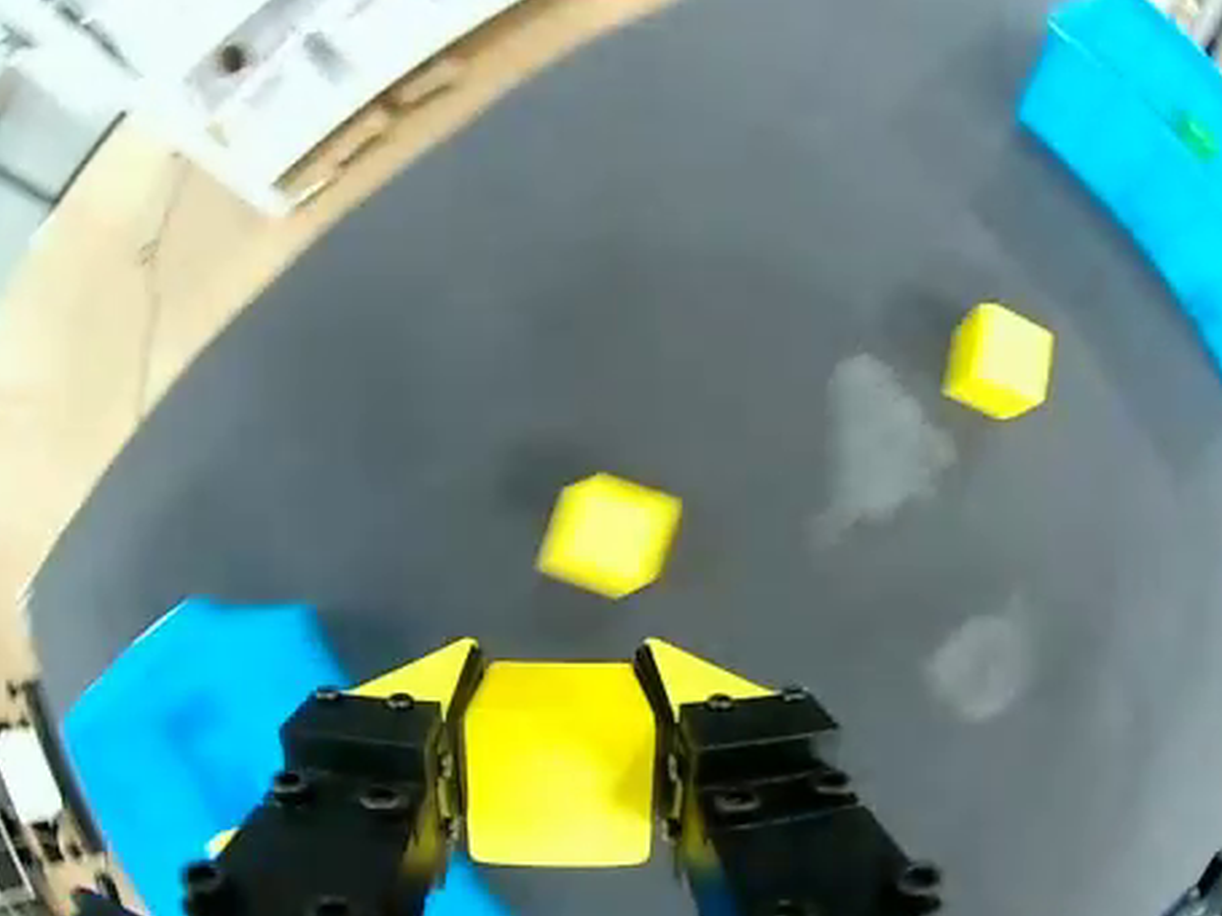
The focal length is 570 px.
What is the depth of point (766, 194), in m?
0.221
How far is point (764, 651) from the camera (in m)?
0.188
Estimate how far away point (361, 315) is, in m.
0.259
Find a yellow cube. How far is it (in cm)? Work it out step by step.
Pixel: (613, 527)
Edge pixels: (552, 516), (664, 554)
Apparent span = √((664 - 552)² + (554 - 516)²) = 118 px
True span ≈ 3.9 cm
Depth = focal length · true span / apparent span = 570 · 3.9 / 118 = 18.8 cm
